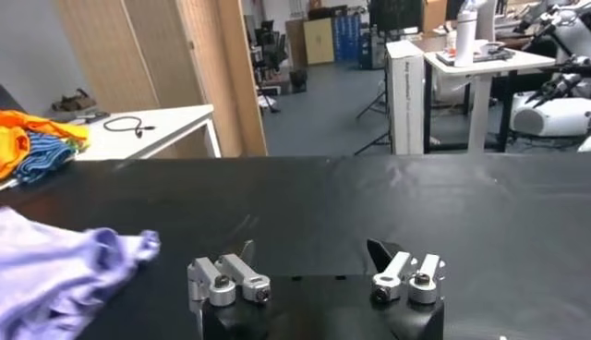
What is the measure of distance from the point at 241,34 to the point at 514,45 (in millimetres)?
1930

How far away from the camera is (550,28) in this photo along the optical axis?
6.309 feet

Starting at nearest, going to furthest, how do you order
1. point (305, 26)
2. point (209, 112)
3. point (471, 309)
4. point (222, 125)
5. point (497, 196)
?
point (471, 309) < point (497, 196) < point (209, 112) < point (222, 125) < point (305, 26)

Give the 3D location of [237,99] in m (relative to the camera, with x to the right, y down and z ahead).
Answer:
(-0.486, -0.619, 2.480)

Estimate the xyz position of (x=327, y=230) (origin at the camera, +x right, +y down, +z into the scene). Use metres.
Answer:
(0.041, 0.076, 0.420)

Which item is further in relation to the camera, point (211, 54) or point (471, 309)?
point (211, 54)

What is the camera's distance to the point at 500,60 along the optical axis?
1.197 m

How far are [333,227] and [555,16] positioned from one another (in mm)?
2434

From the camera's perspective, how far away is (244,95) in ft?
7.772

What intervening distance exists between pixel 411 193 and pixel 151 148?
2.841ft

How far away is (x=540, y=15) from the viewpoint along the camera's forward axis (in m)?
2.129

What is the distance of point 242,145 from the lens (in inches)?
103.50

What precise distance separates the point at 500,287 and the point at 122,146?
1.063 m

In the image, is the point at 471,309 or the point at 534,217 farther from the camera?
the point at 534,217

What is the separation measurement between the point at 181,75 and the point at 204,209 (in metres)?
1.840

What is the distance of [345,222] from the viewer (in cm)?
43.1

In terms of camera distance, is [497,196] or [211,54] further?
[211,54]

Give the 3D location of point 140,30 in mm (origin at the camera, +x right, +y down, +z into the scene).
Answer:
(-1083, -997, 2085)

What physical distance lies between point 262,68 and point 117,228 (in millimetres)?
5171

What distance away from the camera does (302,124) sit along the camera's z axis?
3.577 m

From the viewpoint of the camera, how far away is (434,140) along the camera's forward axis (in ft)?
7.993

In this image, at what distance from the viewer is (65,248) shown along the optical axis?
1.223 ft

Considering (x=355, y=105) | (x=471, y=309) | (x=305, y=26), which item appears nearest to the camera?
(x=471, y=309)
